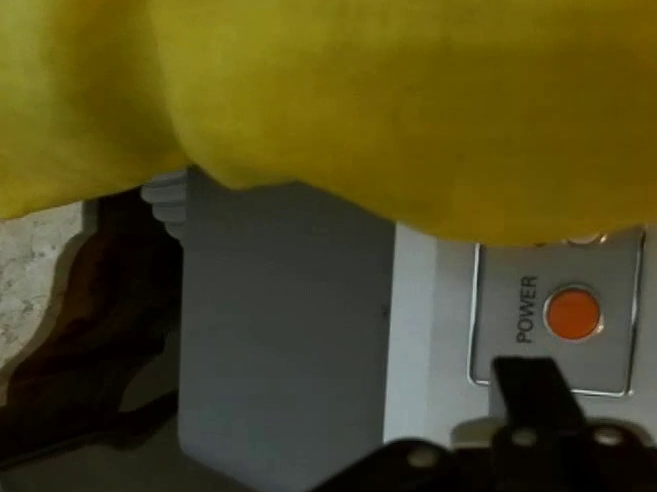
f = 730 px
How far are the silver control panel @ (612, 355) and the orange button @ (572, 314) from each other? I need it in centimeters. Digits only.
1.7
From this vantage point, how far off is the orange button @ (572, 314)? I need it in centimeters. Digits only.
21.5
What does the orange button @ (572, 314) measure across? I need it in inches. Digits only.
0.6
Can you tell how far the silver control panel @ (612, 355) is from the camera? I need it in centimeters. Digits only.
21.6
